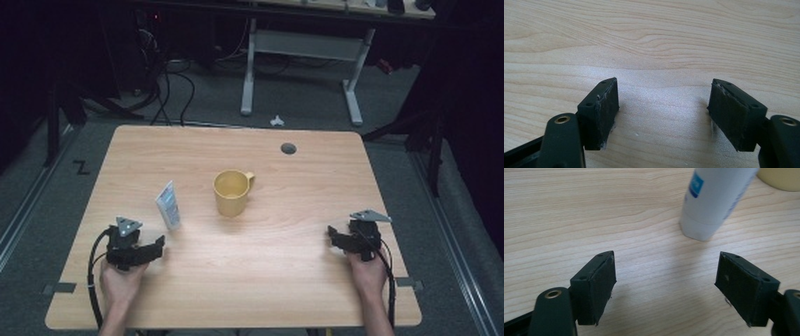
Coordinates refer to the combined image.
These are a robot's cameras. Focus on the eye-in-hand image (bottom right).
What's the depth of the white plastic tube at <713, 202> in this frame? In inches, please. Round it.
4 in

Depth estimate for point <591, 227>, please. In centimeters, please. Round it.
14 cm

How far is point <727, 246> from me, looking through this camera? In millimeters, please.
139 mm

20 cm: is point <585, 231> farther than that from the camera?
no

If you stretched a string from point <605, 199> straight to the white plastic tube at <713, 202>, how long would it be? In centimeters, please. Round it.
11 cm

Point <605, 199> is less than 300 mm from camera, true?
yes

